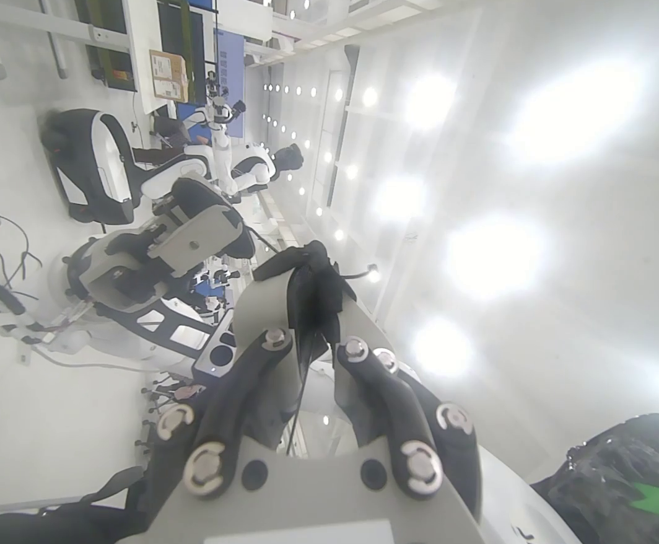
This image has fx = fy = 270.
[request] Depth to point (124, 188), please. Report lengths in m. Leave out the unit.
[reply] 1.82
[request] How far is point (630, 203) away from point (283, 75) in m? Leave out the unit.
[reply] 7.70
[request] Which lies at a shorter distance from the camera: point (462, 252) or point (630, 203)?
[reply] point (630, 203)
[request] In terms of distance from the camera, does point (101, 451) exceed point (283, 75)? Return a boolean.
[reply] False
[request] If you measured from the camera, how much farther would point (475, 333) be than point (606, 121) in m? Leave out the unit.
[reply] 1.21
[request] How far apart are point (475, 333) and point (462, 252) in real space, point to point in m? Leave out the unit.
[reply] 1.19
